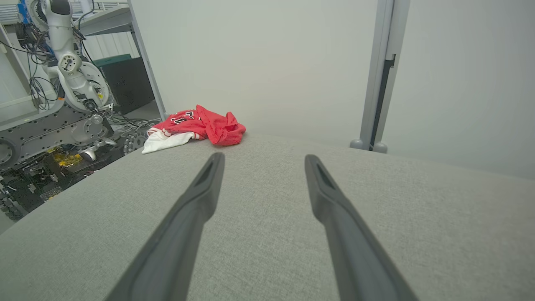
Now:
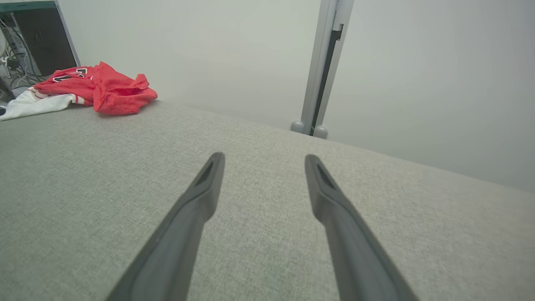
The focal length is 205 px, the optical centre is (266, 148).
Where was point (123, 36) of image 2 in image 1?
[200, 81]
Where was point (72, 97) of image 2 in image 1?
[192, 134]
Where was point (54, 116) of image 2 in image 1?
[182, 149]
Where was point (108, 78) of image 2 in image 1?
[213, 118]
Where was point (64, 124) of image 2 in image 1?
[194, 154]
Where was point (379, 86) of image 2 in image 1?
[435, 103]
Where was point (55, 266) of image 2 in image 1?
[245, 243]
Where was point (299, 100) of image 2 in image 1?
[356, 121]
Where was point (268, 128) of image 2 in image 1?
[344, 148]
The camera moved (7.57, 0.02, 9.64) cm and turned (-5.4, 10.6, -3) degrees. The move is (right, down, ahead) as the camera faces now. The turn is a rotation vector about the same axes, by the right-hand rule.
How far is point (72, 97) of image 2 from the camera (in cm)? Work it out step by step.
Match in image 1: (192, 134)
Lens distortion: too large to triangulate
Estimated depth ≈ 33.5 cm
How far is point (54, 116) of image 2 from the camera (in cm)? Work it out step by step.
Match in image 1: (182, 149)
Lens distortion: too large to triangulate
Estimated depth ≈ 31.8 cm
